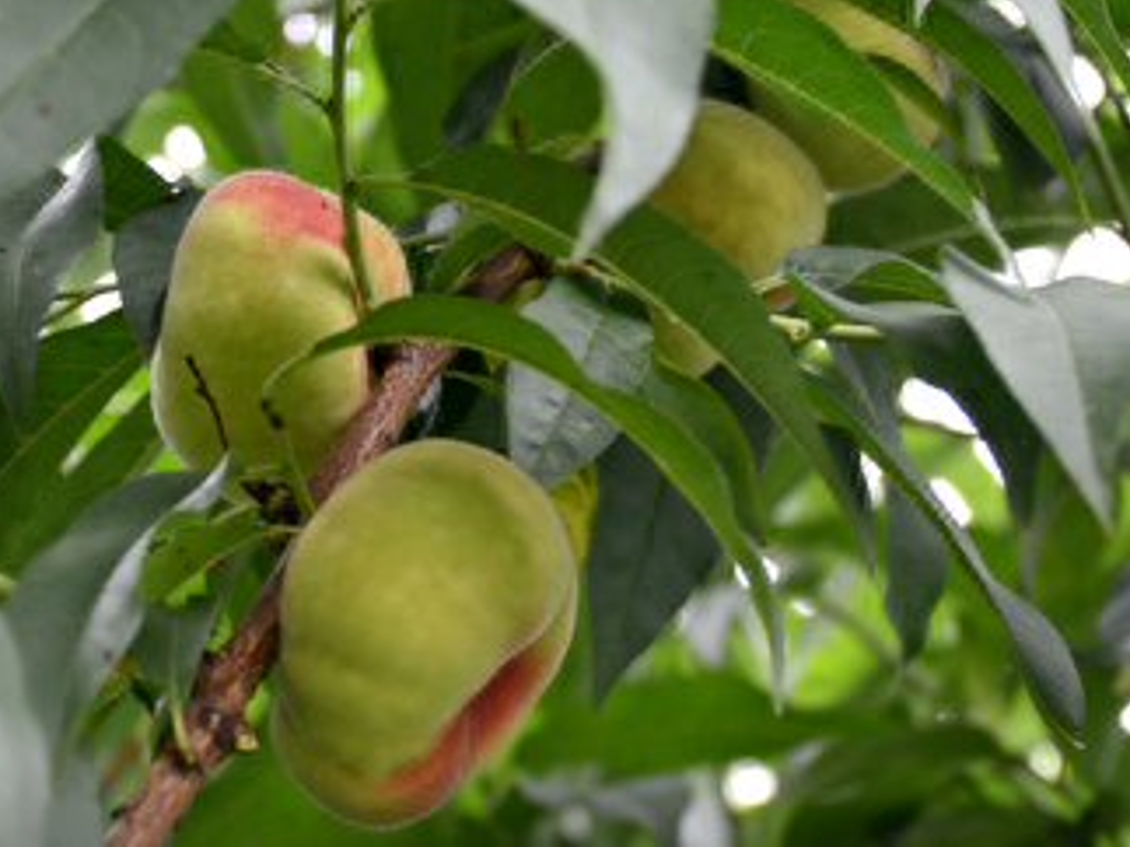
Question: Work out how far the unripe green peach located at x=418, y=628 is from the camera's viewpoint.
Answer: 47.1 cm.

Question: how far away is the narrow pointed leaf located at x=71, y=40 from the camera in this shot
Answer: 41.4 cm.

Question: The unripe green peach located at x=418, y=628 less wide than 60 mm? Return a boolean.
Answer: True

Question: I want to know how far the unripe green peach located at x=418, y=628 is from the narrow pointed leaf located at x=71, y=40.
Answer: 12.4 cm.

